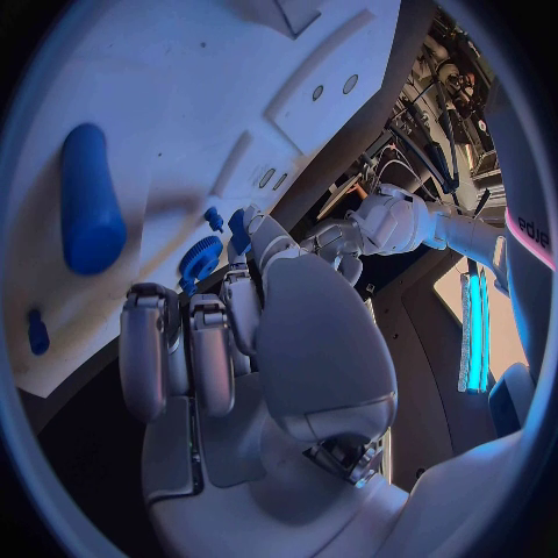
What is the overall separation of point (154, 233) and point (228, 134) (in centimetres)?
8.0

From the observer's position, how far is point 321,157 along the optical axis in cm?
24.5

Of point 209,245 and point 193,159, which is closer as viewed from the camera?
point 193,159

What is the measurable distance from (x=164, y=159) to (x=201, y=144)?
25mm

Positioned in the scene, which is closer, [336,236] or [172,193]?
[172,193]

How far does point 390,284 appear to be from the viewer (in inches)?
97.41

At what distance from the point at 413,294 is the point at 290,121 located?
2732mm

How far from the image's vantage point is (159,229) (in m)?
0.100

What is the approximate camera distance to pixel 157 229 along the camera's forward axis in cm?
9.8

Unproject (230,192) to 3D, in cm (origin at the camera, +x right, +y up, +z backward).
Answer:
(-3.9, 6.2, -13.0)

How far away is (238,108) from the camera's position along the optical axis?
0.074 meters

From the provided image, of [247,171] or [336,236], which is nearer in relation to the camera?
[247,171]

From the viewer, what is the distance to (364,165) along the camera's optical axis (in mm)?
1102

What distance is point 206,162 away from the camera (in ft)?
0.299

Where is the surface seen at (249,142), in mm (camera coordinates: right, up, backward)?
(-18, 81, -98)

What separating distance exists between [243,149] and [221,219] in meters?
0.059

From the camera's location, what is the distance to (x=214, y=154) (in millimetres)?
91
